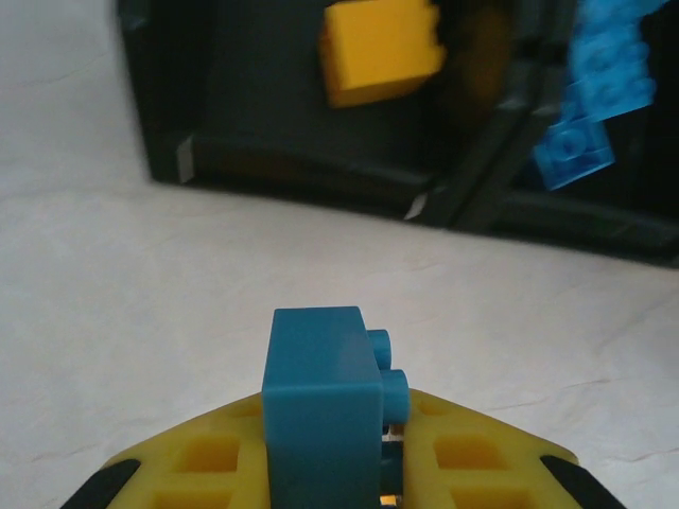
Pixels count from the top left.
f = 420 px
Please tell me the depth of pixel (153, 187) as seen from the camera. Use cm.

Roughly 18.6cm from the viewpoint.

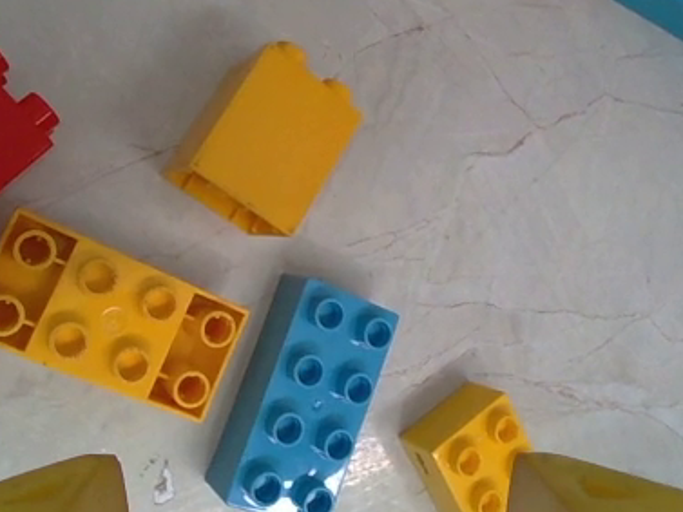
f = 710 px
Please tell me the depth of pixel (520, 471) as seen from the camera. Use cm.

Roughly 9.1cm from the viewpoint.

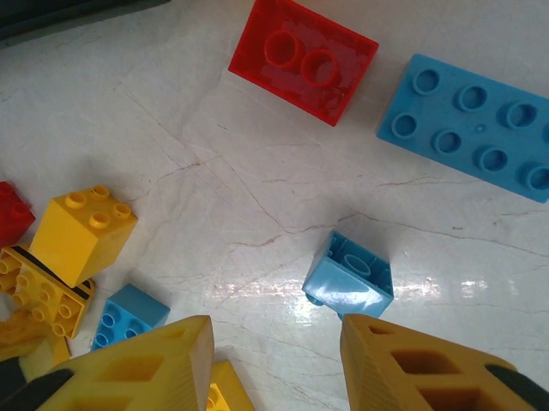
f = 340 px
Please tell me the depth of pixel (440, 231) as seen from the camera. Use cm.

Roughly 14.8cm from the viewpoint.

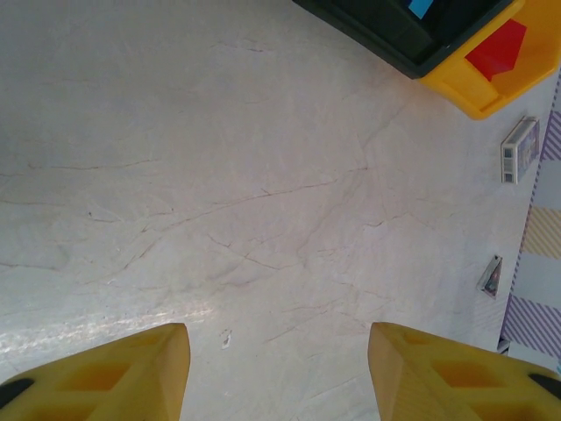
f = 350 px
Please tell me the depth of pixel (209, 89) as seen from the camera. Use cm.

Roughly 17.1cm from the viewpoint.

